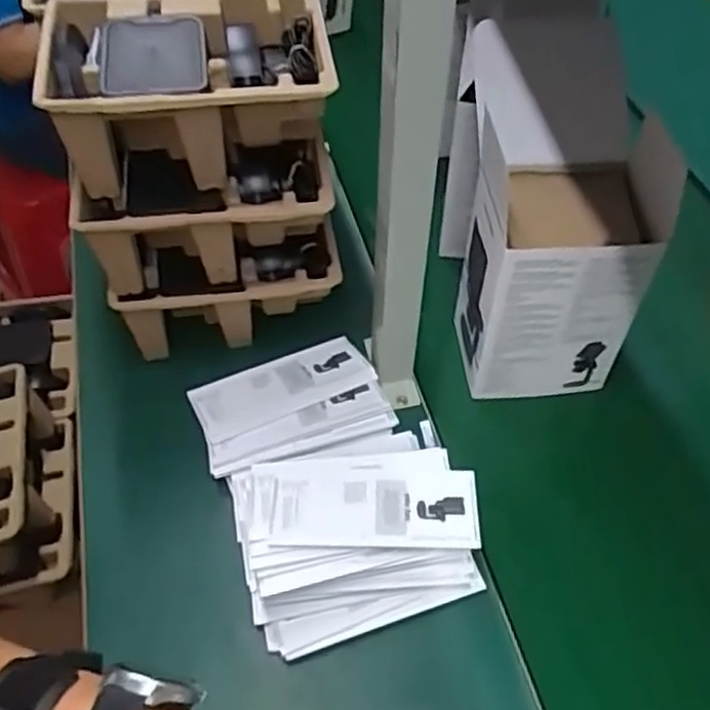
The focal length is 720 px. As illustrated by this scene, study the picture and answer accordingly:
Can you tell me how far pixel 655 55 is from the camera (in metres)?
0.72

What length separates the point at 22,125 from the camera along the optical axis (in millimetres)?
1366

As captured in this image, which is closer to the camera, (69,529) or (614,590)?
(614,590)

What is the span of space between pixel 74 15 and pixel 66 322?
559mm

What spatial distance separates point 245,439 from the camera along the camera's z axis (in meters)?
0.71

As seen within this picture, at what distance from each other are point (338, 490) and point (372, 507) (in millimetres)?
35

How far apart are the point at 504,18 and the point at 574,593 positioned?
1.999 feet

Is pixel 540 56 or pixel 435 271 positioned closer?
pixel 540 56

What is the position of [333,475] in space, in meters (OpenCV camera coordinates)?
(-0.018, 0.109, 0.655)

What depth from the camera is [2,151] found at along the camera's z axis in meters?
1.44

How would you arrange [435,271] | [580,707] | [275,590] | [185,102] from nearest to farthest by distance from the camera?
[185,102] < [275,590] < [580,707] < [435,271]

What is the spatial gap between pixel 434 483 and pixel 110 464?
1.137ft

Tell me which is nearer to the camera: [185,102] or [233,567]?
[185,102]

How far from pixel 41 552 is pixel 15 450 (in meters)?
0.13

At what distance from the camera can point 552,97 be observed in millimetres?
752

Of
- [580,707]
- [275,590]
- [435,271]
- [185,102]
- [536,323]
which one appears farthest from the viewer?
[435,271]

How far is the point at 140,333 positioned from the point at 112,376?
0.201ft

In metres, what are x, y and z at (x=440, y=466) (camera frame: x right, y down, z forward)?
(0.080, 0.103, 0.662)

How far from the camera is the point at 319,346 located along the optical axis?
0.80m

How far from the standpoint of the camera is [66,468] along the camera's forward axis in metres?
0.95

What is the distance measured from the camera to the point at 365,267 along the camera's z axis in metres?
0.95

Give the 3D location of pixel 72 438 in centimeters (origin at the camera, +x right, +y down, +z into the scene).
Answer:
(-37.2, 11.0, 99.0)

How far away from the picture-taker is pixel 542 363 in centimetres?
73.2
